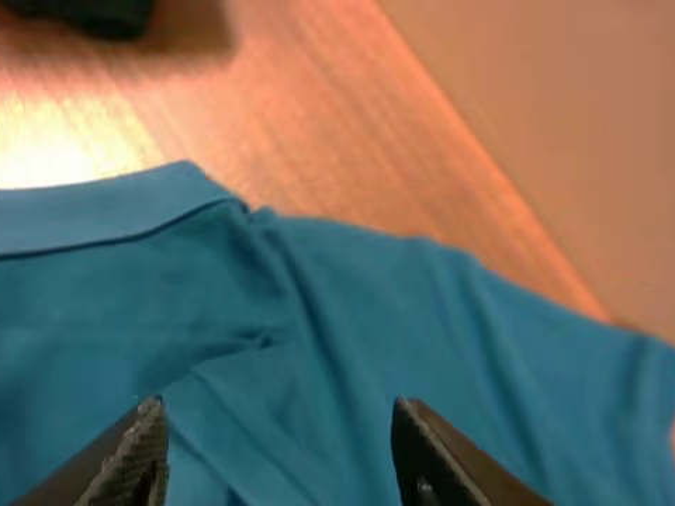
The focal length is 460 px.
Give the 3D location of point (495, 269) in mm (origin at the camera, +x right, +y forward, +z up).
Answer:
(105, 317, -11)

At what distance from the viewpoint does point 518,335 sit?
297 millimetres

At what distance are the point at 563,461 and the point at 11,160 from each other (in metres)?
0.331

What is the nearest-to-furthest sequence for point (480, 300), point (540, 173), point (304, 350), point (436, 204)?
point (304, 350), point (480, 300), point (436, 204), point (540, 173)

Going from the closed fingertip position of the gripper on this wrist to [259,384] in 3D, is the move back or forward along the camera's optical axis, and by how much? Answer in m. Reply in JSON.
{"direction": "forward", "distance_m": 0.116}

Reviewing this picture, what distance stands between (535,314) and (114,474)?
0.295 metres

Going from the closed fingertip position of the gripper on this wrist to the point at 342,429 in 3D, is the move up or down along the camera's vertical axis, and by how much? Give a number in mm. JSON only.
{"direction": "down", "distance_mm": 50}

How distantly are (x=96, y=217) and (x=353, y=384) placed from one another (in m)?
0.150

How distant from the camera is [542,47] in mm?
318

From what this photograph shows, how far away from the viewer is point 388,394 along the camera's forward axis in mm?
239

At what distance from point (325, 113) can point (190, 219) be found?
5.50 inches

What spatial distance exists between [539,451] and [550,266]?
5.27 inches

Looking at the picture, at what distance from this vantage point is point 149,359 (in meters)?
0.191

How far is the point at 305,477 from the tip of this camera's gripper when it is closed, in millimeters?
126

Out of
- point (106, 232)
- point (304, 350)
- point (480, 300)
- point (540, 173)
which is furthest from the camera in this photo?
point (540, 173)

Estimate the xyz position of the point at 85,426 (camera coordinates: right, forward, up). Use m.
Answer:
(-0.098, 0.167, -0.068)

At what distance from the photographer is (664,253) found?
0.308 metres

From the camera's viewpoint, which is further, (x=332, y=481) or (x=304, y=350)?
(x=304, y=350)

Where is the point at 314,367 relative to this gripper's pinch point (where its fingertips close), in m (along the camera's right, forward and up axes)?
(-0.002, 0.132, -0.022)

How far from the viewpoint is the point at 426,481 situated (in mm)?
78

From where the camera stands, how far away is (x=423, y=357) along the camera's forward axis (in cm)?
25.8

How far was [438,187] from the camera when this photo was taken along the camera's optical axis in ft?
1.076

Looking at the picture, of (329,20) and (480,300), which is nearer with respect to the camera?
(480,300)

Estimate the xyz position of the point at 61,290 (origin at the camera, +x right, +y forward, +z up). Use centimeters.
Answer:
(-12.0, 18.6, -1.6)

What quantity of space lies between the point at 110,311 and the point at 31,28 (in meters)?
0.175

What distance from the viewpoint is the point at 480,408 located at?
0.260m

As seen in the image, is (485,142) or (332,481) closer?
(332,481)
